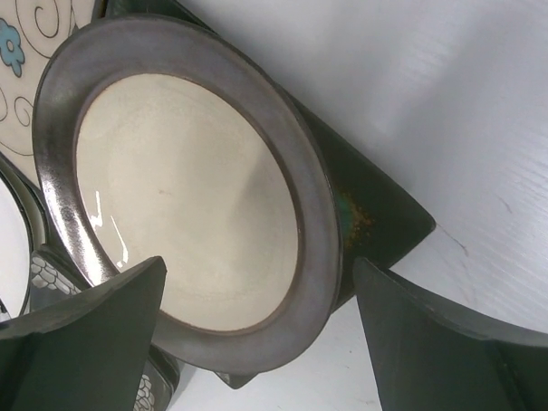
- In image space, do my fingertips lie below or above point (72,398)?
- Above
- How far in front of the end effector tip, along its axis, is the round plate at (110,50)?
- About 4in
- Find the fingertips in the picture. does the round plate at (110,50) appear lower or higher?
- Higher
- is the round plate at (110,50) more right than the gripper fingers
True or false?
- False
